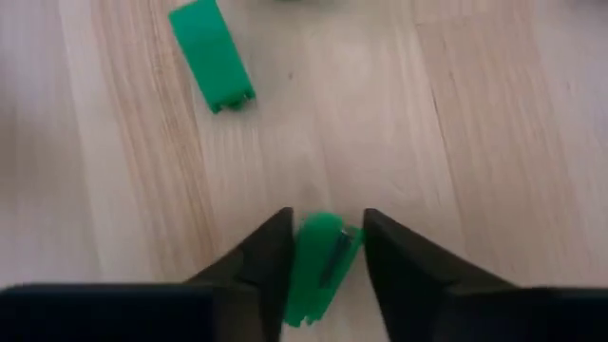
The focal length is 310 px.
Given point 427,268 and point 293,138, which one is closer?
point 427,268

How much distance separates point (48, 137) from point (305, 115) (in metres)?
0.102

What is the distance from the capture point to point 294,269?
0.337 feet

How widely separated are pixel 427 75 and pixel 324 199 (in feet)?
0.213

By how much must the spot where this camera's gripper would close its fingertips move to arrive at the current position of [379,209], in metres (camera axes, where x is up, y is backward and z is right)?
(0.004, -0.011, 0.019)

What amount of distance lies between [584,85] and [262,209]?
13.9 cm

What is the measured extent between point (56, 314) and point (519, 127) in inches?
5.85

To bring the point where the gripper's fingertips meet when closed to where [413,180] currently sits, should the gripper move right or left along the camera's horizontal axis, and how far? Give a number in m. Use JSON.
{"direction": "right", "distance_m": 0.033}

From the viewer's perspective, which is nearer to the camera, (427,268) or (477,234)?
(427,268)

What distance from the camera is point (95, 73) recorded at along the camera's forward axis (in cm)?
12.3

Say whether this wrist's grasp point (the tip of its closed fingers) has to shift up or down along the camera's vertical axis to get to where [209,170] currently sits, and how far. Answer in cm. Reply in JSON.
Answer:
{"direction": "up", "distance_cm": 1.9}

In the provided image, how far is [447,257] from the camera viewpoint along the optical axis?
0.225 feet

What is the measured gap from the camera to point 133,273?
4.66 inches

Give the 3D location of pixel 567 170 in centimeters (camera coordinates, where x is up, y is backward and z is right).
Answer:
(0.0, -12.2, 10.6)

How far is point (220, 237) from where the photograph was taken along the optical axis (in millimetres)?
119

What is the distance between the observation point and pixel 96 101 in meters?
0.122

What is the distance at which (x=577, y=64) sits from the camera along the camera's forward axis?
12.5cm

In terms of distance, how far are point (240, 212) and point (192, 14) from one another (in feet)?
0.238

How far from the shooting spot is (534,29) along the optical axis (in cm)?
12.5

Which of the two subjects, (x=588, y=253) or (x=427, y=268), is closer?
(x=427, y=268)

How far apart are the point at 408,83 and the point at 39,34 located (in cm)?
15.1

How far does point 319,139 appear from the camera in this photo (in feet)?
0.400

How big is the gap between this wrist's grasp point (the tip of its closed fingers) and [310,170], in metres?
0.024

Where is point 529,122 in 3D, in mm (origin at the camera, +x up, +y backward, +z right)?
(20, -123, 91)

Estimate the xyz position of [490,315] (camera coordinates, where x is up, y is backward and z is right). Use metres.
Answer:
(-0.021, -0.044, 0.027)
